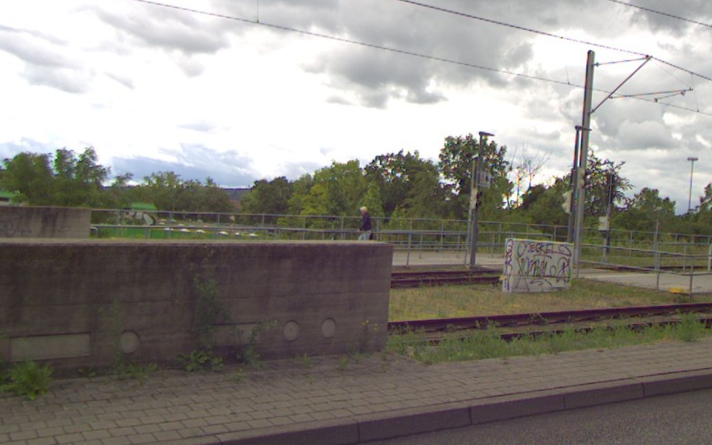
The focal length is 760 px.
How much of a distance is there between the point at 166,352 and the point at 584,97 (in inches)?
966

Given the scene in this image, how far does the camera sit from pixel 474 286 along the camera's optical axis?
17.9 meters

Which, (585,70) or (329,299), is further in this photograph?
(585,70)

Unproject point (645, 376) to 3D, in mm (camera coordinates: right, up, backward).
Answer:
(2586, -1326, -6820)

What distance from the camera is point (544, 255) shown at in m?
19.5

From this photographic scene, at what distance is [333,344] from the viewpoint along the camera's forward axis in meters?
7.26

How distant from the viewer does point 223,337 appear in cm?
663

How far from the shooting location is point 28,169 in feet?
91.2

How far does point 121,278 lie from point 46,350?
0.76 meters

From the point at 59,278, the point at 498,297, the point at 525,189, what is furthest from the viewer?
the point at 525,189

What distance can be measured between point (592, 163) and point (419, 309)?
67.8m

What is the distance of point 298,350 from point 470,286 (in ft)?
37.4

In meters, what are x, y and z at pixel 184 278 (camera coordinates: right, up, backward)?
(-1.47, -0.46, -6.53)

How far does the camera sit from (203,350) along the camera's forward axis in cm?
651

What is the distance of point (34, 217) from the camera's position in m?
16.8

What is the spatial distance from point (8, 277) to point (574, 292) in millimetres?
14636

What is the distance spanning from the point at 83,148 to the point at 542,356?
2490cm

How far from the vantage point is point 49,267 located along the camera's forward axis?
5.81 metres

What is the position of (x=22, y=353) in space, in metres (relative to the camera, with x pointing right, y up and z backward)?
(-2.50, -0.94, -5.72)

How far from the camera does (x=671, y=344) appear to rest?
843 centimetres

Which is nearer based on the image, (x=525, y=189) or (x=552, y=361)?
(x=552, y=361)

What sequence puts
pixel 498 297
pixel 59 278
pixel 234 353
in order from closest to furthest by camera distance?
pixel 59 278 < pixel 234 353 < pixel 498 297
